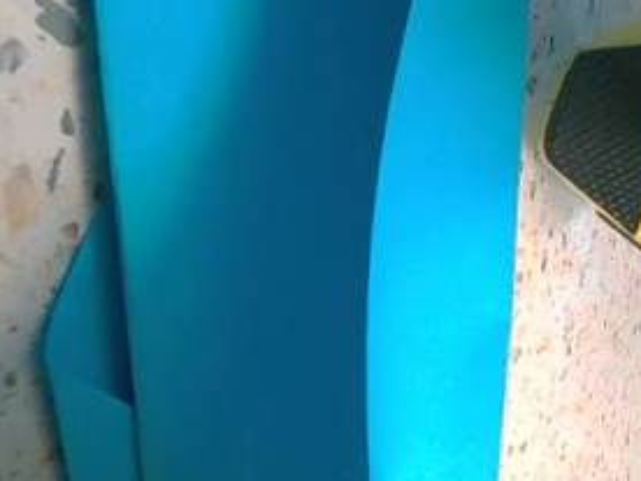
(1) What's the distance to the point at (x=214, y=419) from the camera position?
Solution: The camera is 8.7 centimeters from the point at (x=214, y=419).
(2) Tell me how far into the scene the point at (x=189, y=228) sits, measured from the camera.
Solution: Approximately 8.4 centimeters.
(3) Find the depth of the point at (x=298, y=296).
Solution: Estimated at 8.7 centimeters.
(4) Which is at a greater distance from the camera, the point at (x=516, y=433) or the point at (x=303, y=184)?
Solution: The point at (x=516, y=433) is further away.
